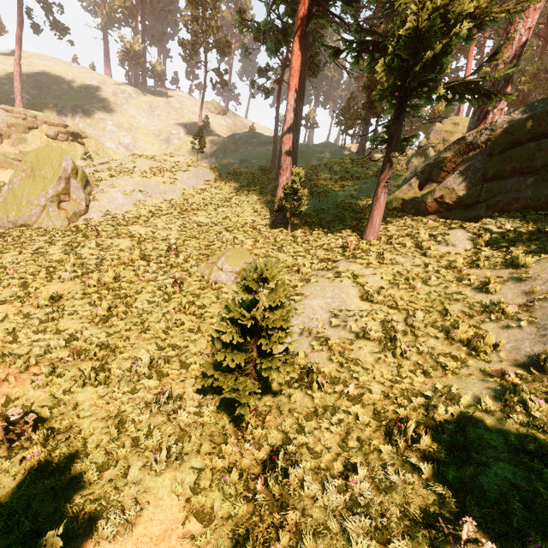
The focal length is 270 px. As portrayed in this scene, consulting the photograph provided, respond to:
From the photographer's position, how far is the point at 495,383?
564cm

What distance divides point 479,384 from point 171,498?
6.32 meters

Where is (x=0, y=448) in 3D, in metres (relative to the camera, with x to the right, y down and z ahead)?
(-5.00, 3.18, 5.00)

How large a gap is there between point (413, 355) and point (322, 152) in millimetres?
39826

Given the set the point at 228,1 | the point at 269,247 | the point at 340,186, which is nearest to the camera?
the point at 269,247

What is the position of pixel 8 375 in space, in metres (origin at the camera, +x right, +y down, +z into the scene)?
(-6.23, 2.39, 6.45)

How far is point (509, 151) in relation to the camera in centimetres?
1331

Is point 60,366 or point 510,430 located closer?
point 510,430

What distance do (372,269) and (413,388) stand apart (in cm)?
508

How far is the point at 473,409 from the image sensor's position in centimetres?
525

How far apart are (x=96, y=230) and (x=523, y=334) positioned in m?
17.4

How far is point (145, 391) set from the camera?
6188 millimetres

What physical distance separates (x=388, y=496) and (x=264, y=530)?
6.51 ft

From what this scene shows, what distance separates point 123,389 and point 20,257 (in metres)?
10.5

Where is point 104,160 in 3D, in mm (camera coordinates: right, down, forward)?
(-17204, -11484, 27734)

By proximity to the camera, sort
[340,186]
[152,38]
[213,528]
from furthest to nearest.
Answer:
1. [152,38]
2. [340,186]
3. [213,528]

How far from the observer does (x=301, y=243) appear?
14211 millimetres

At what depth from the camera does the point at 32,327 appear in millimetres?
7762

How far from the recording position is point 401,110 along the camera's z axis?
473 inches

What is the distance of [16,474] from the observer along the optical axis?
4.70 meters

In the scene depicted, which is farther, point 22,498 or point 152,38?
point 152,38

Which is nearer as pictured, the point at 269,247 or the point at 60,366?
the point at 60,366

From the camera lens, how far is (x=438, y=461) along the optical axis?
4527mm
